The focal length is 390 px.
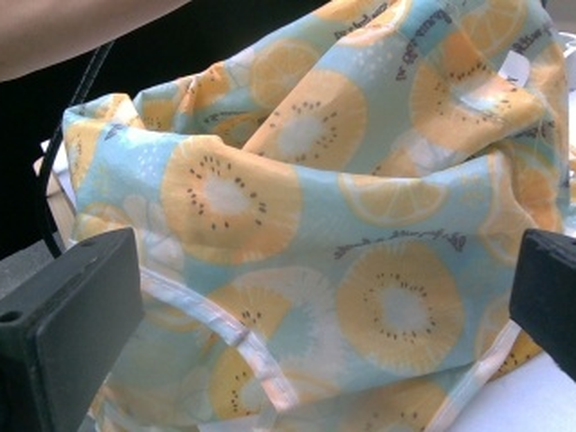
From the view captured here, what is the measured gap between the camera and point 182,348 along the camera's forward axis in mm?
146

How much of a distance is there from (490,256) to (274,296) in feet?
0.254

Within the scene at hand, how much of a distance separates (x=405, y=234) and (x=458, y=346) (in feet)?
0.166

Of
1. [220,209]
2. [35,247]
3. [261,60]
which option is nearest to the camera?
[220,209]

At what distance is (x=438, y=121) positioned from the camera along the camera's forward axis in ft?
0.467

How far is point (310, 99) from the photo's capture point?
0.133m

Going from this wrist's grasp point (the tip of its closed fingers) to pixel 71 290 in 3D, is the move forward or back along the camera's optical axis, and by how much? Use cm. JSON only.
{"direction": "back", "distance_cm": 4.8}

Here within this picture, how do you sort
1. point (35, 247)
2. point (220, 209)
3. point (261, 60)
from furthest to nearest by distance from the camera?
point (35, 247)
point (261, 60)
point (220, 209)

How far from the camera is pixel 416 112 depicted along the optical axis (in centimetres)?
14.1

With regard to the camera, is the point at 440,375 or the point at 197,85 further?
the point at 197,85

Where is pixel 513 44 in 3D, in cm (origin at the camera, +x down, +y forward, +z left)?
(-6.8, 15.4, -9.0)

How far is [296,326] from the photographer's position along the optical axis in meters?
0.133

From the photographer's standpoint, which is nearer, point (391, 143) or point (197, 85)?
point (391, 143)

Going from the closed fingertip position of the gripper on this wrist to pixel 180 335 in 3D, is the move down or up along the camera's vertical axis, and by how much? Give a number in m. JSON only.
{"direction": "down", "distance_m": 0.035}

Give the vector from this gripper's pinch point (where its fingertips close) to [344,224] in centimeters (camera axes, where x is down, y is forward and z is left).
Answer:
(-0.6, 1.2, -0.9)

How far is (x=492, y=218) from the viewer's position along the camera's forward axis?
0.432 ft

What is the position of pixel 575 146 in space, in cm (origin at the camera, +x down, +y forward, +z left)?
(-4.9, 27.6, -20.5)

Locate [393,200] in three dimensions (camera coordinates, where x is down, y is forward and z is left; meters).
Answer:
(-0.005, 0.123, -0.033)

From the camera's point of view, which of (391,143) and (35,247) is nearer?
(391,143)

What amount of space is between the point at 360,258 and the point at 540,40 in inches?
4.62

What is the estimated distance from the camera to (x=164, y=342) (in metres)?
0.140

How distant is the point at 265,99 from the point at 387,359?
16.9 centimetres

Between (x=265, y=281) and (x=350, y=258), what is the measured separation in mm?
29

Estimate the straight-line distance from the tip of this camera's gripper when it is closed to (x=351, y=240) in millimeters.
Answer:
19

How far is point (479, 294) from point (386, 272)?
38 millimetres

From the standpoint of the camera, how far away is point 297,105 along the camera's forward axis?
134mm

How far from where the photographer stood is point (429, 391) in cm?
14.6
